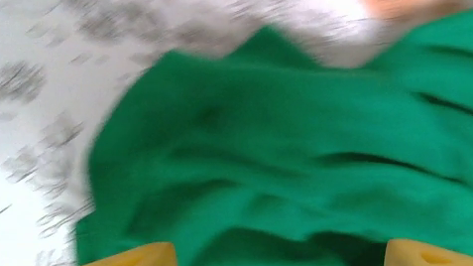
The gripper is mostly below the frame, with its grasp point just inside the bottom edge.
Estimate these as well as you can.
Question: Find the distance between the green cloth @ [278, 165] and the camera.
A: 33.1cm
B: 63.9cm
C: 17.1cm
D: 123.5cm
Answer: C

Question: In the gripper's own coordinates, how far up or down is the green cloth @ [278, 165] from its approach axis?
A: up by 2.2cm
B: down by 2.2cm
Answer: B

